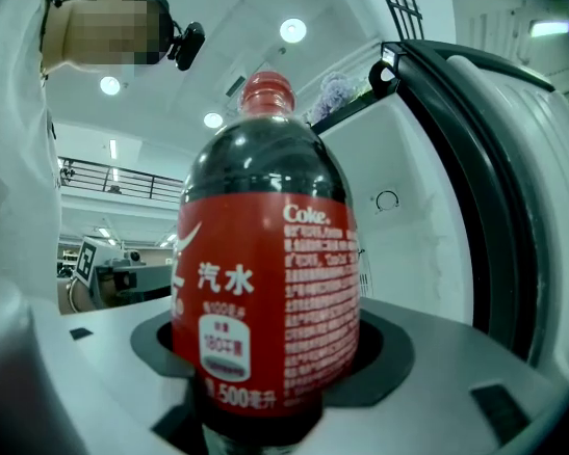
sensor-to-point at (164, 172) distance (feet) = 11.8
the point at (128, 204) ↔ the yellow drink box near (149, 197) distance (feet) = not in the image
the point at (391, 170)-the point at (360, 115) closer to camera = point at (360, 115)
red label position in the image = (247, 306)
